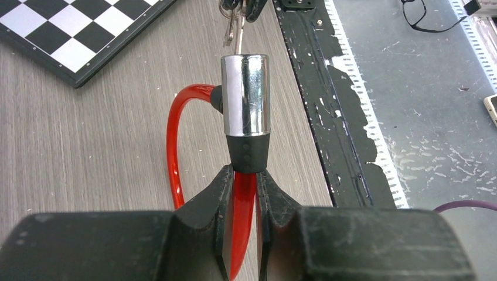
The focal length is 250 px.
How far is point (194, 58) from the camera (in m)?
0.377
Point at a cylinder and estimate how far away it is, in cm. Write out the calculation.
Pixel: (244, 67)
Edges: (244, 54), (247, 135)
Span in the image = √((247 - 244)² + (135 - 54)²) = 81 px
Actual span ≈ 3.8 cm
Depth = focal length · actual span / span in the image = 250 · 3.8 / 81 = 11.7 cm
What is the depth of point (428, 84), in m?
0.491
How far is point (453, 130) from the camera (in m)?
0.473
